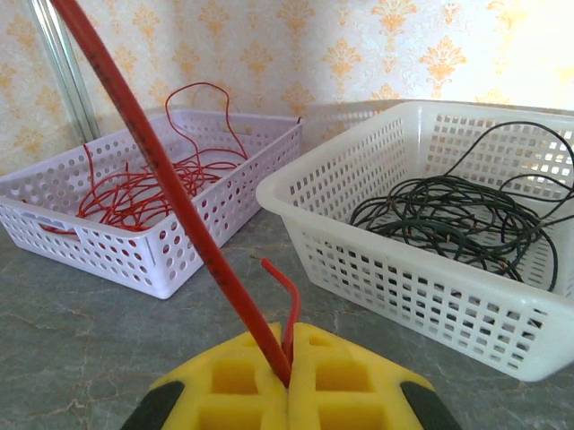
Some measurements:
<question>Give the 3D distance separating the surface at [156, 270] and the surface at [543, 306]. (Unit: cm)</question>
<answer>Looks like 27.6 cm.</answer>
<question>Does the surface at [243, 252] lie beyond 20 cm of the camera? True or false?</question>
<answer>True.</answer>
<question>Find the depth of the surface at [167, 288]. (Unit: cm)</question>
<answer>Depth: 32.0 cm.</answer>
<question>How far is it from the surface at [420, 303] over to the surface at [549, 68] in cm?</question>
<answer>roughly 38.6 cm</answer>
<question>Determine the distance from the surface at [243, 252] to the surface at [167, 288]. (Unit: cm)</question>
<answer>That's roughly 9.4 cm.</answer>
